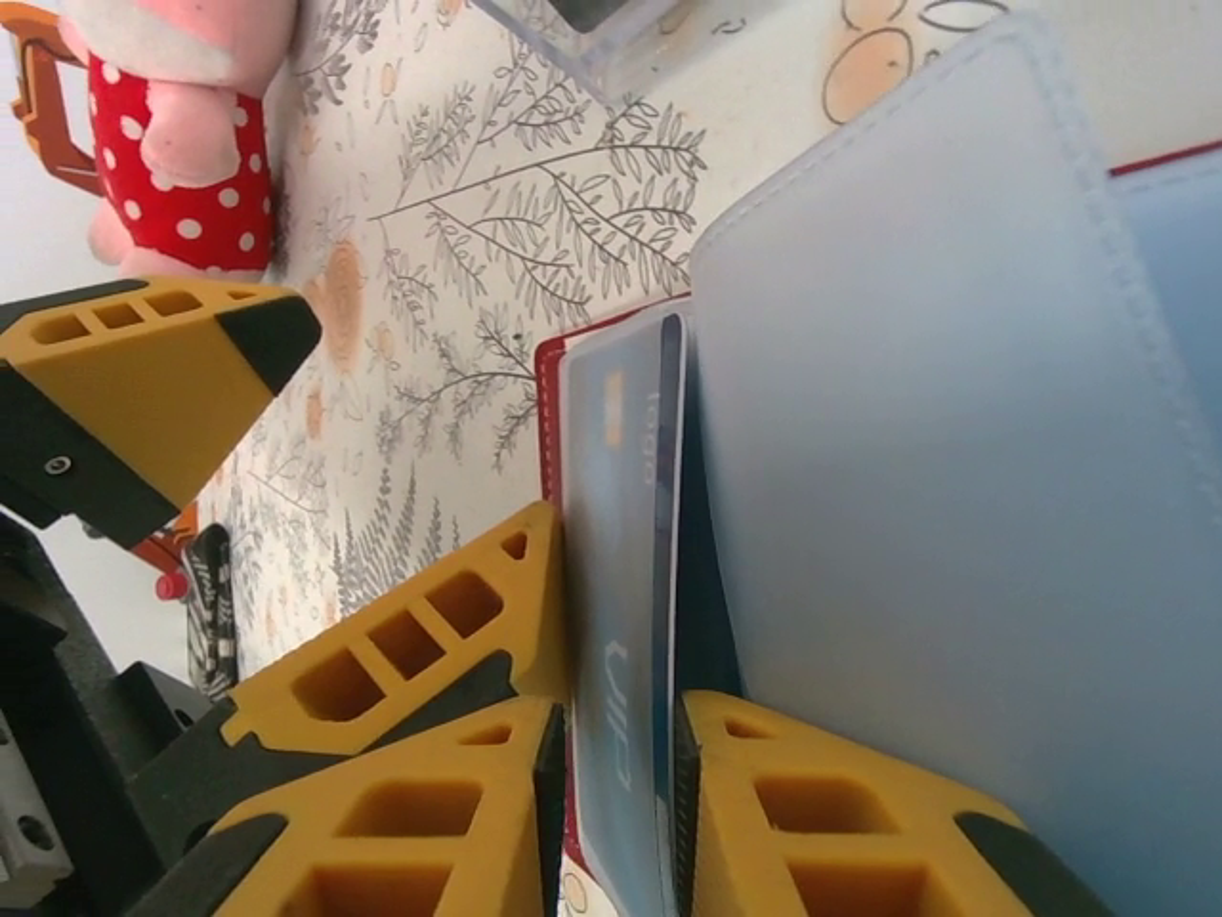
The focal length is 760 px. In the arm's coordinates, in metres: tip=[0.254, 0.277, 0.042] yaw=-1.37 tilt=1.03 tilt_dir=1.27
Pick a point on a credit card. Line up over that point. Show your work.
Credit card: at (625, 377)
Going straight down, the gripper lands at: (665, 718)
Error right in the picture ≈ -0.011 m
Error up in the picture ≈ 0.045 m
Picture right, in the arm's axes = (cos(yaw), sin(yaw)) = (cos(-1.37), sin(-1.37)) = (0.199, -0.980)
Picture up, in the arm's axes = (-sin(yaw), cos(yaw)) = (0.980, 0.199)
Move = error right × picture right + error up × picture up = -0.011 × (0.199, -0.980) + 0.045 × (0.980, 0.199) = (0.042, 0.020) m
New position = tip + move = (0.254, 0.277) + (0.042, 0.020) = (0.296, 0.297) m
Length of the move = √(0.042² + 0.020²) = 0.047 m
Lined up before moving (within 0.02 m)? 0.047 ≥ 0.02, so no
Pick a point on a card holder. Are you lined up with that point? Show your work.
Card holder: at (965, 411)
Going straight down, the gripper lands at: (665, 718)
Error right in the picture ≈ 0.040 m
Error up in the picture ≈ 0.039 m
Picture right, in the arm's axes = (cos(yaw), sin(yaw)) = (cos(-1.37), sin(-1.37)) = (0.199, -0.980)
Picture up, in the arm's axes = (-sin(yaw), cos(yaw)) = (0.980, 0.199)
Move = error right × picture right + error up × picture up = 0.040 × (0.199, -0.980) + 0.039 × (0.980, 0.199) = (0.046, -0.031) m
New position = tip + move = (0.254, 0.277) + (0.046, -0.031) = (0.300, 0.246) m
Length of the move = √(0.046² + (-0.031)²) = 0.055 m
Lined up (within 0.02 m)? 0.055 ≥ 0.02, so no
